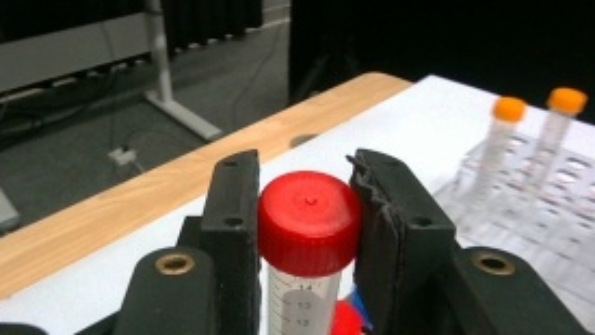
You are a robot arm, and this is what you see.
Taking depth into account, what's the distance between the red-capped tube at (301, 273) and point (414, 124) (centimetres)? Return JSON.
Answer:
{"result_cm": 51.2}
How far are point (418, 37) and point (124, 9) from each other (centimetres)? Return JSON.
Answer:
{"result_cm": 136.5}
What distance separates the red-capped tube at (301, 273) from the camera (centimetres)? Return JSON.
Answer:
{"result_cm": 8.7}
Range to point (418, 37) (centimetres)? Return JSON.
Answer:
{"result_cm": 132.3}
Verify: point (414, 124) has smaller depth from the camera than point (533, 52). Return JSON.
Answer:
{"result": true}
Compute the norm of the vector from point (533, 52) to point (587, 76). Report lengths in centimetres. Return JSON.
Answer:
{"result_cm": 12.3}
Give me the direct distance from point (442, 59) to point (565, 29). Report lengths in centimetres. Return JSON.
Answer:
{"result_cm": 32.9}
